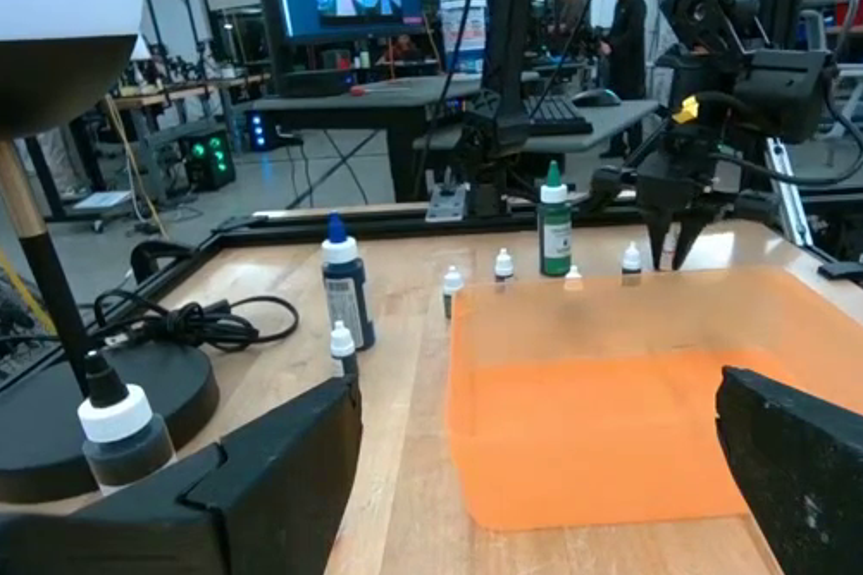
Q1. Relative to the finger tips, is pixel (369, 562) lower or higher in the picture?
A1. Lower.

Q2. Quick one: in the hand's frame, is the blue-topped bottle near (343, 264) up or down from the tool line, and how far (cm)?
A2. Down by 7.9 cm.

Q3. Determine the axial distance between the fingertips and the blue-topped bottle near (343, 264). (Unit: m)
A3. 0.329 m.

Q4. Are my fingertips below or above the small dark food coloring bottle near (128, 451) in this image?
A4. Above.

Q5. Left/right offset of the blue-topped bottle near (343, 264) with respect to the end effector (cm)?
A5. Left by 12.3 cm.

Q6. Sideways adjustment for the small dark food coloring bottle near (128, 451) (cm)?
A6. Left by 16.8 cm.

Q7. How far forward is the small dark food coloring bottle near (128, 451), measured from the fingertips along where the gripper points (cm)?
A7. 10.9 cm.

